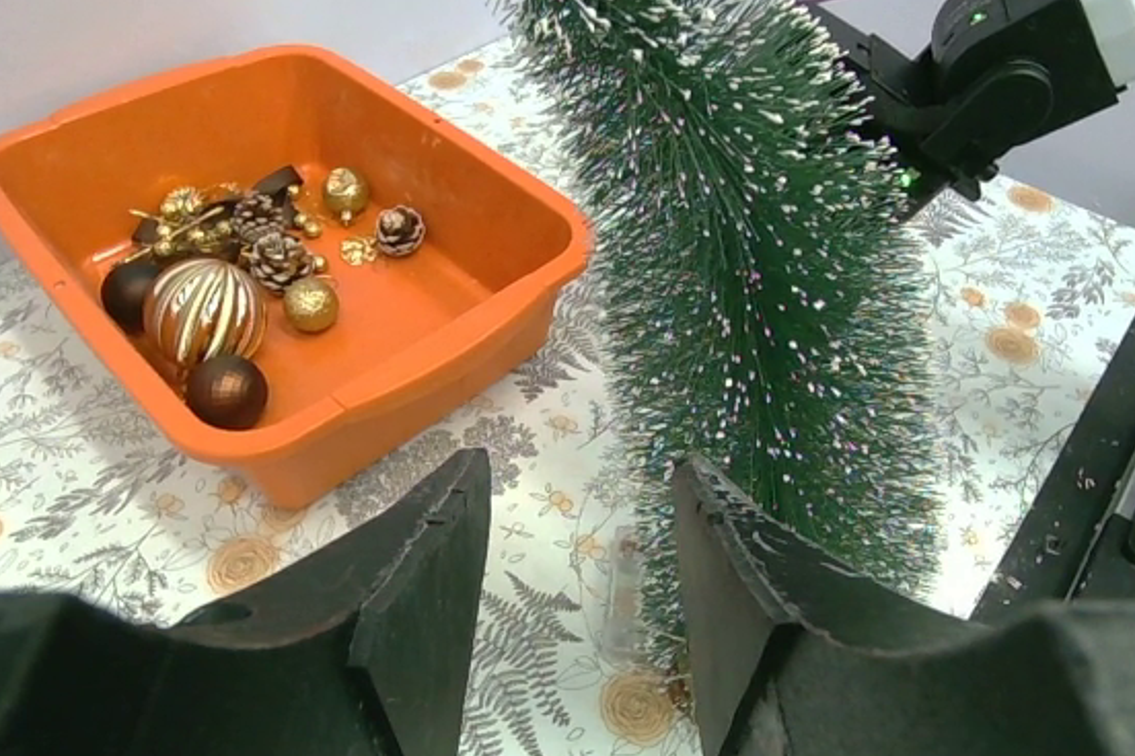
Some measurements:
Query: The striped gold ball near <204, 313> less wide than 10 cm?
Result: Yes.
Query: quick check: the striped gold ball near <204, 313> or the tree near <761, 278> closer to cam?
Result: tree
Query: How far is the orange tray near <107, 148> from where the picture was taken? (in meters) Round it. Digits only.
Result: 0.60
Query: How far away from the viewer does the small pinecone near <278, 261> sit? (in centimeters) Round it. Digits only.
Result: 58
